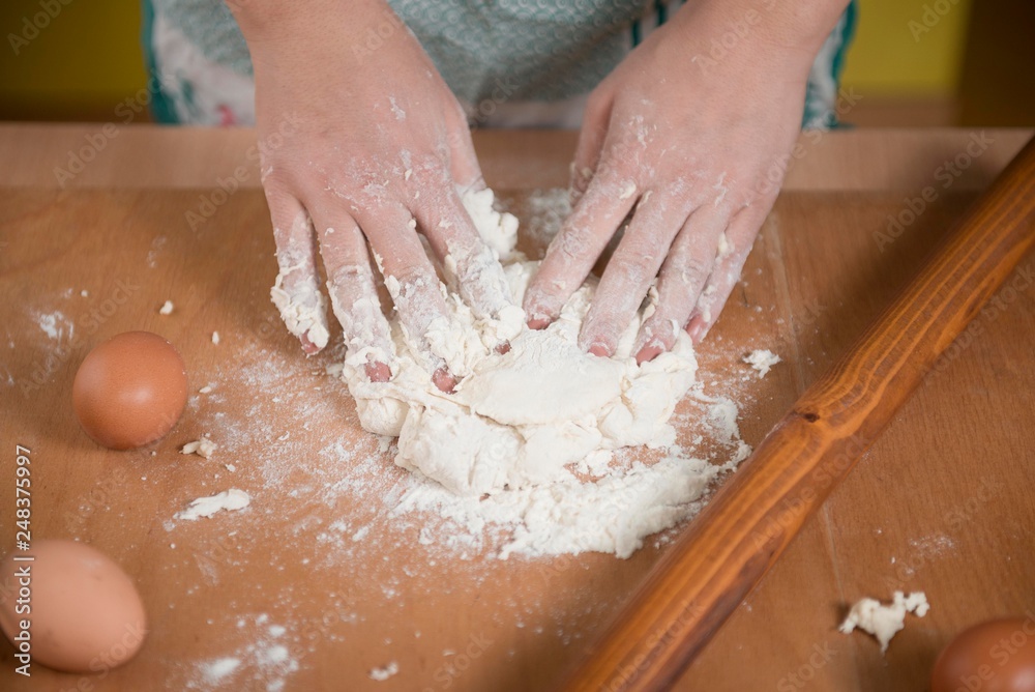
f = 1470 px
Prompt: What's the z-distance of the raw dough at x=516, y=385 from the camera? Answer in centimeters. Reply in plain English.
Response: The estimated depth of the raw dough at x=516, y=385 from the camera is 55.6cm.

